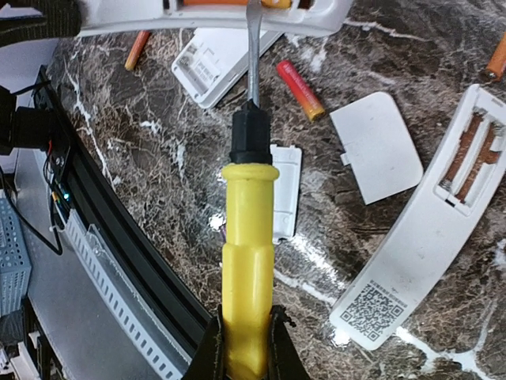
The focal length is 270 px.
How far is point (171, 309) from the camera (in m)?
0.221
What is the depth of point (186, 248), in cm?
20.9
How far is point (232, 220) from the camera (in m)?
0.084
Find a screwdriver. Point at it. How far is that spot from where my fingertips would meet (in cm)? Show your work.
Where the fingertips would meet: pixel (246, 328), depth ≈ 9.4 cm
Screwdriver: pixel (250, 176), depth ≈ 8.1 cm
Forward = object depth - fingertip depth = 8.1 - 9.4 = -1.3 cm
Right of the fingertips ≈ 0.1 cm
Down from the fingertips ≈ -5.6 cm
Straight-line distance = sqrt(forward^2 + right^2 + down^2) = sqrt((-1.3)^2 + 0.1^2 + (-5.6)^2) = 5.7 cm
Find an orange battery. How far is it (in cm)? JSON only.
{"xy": [311, 106], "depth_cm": 14.7}
